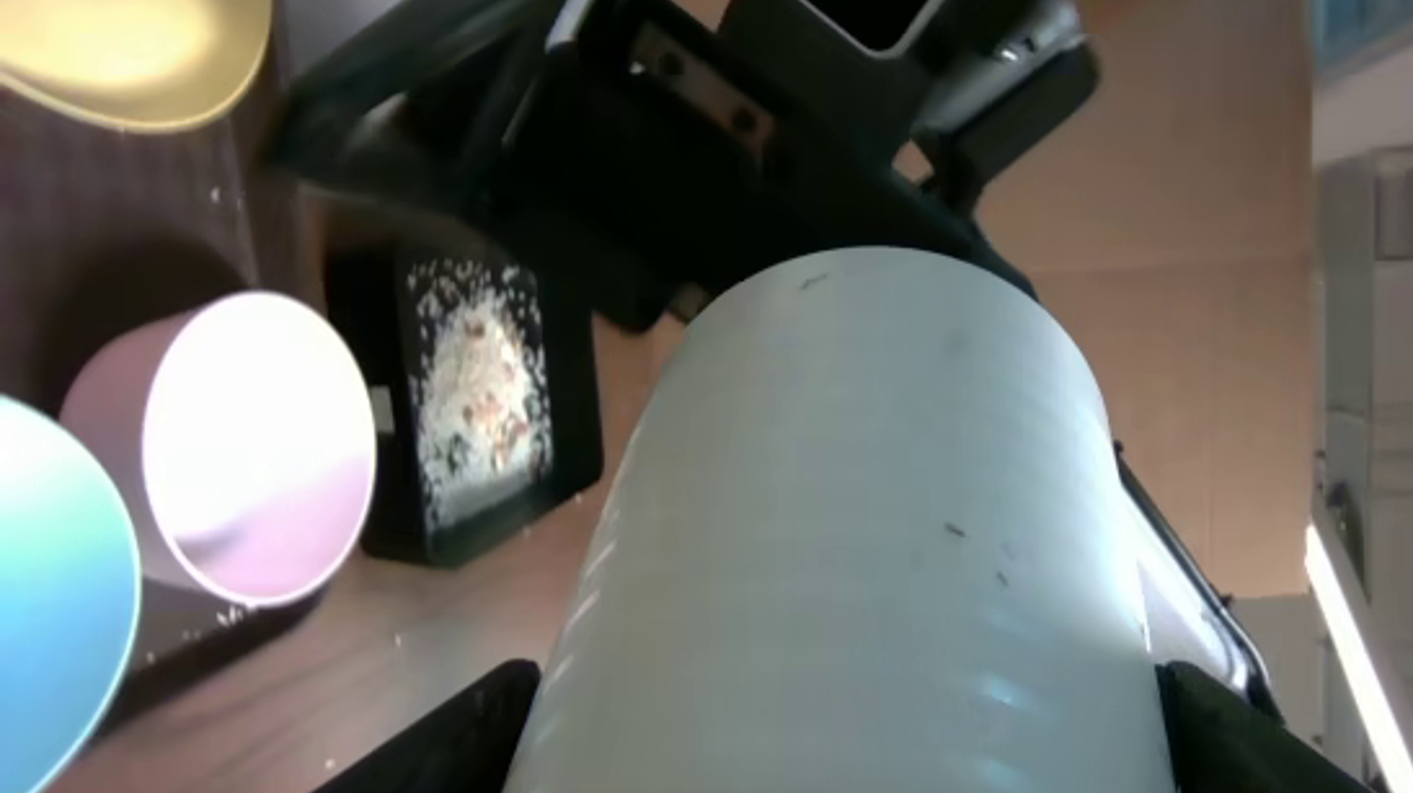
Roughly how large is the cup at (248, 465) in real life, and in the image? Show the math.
True span ≈ 11.6 cm
Edges: (170, 319), (314, 588)
Span in the image = √((314 − 170)² + (588 − 319)²) = 305 px
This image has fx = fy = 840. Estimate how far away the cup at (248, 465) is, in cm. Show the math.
Distance = focal length × true span / span in the image = 840 × 11.6 / 305 = 31.9 cm
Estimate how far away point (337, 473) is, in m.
0.37
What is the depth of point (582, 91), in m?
0.19
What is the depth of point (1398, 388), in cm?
265.3
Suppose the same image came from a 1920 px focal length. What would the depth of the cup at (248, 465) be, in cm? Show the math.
Distance = focal length × true span / span in the image = 1920 × 11.6 / 305 = 73.0 cm
